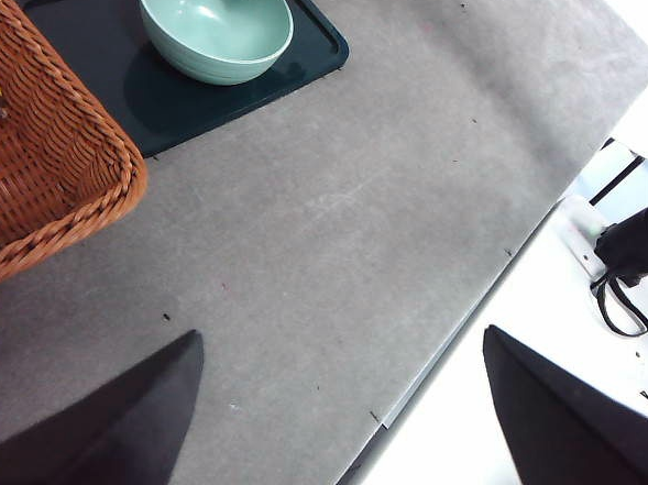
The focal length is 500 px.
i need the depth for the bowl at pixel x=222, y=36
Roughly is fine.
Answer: It's about 0.45 m away.
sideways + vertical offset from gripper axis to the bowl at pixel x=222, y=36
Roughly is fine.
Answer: About 0.11 m to the left and 0.07 m up.
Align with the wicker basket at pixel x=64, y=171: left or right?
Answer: Left, as far as I can tell.
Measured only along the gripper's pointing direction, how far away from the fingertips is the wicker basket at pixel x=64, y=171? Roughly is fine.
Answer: About 0.21 m, forward only.
